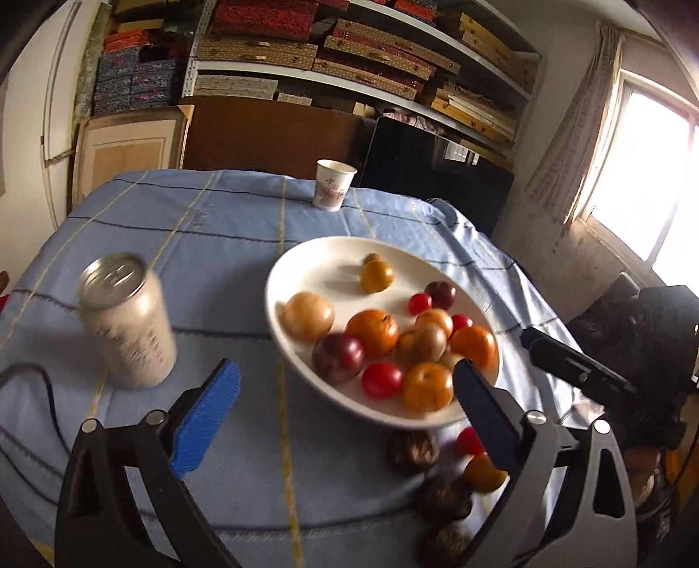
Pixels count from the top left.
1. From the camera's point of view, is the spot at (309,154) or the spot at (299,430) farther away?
spot at (309,154)
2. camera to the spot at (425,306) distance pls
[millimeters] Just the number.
294
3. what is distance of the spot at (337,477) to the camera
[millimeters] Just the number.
157
